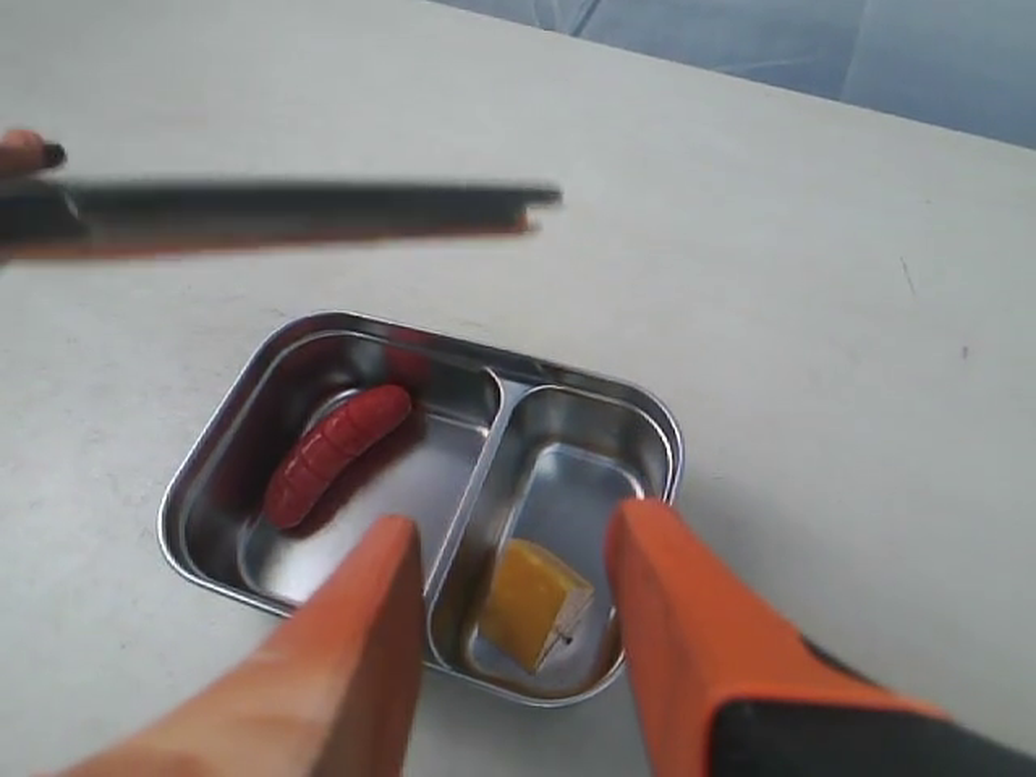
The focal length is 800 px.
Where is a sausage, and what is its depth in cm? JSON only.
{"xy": [376, 411], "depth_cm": 42.9}
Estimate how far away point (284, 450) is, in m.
0.433
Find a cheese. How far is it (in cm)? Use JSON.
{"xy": [538, 599], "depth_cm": 34.9}
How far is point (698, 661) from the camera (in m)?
0.077
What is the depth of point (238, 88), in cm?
65.2
